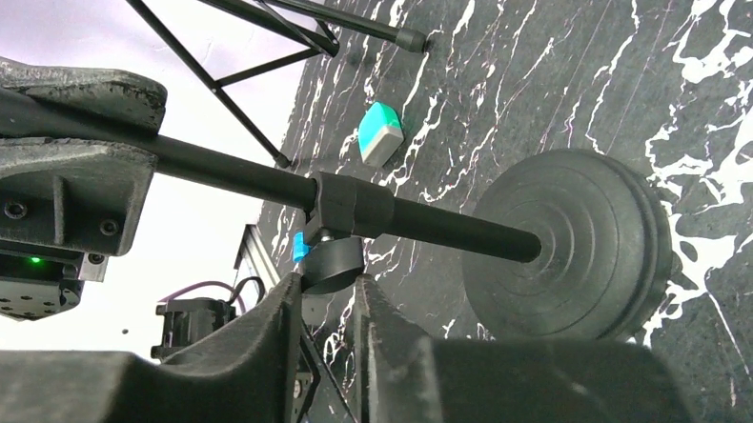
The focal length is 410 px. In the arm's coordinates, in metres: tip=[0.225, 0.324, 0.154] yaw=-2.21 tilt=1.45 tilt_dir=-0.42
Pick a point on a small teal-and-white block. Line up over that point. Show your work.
Small teal-and-white block: at (380, 137)
Going straight down, the gripper lands at: (541, 318)
Gap right in the image ≈ -0.115 m
Gap up in the image ≈ 0.188 m
Image right, in the arm's axes = (cos(yaw), sin(yaw)) = (cos(-2.21), sin(-2.21)) = (-0.597, -0.803)
Image up, in the arm's axes = (-sin(yaw), cos(yaw)) = (0.803, -0.597)
Move = gap right · image right + gap up · image up = -0.115 · (-0.597, -0.803) + 0.188 · (0.803, -0.597) = (0.220, -0.020) m
New position = tip + move = (0.225, 0.324) + (0.220, -0.020) = (0.445, 0.304) m
Length of the move = √(0.220² + (-0.020)²) = 0.221 m
Lined up before the move (within 0.02 m)? 0.221 ≥ 0.02, so no
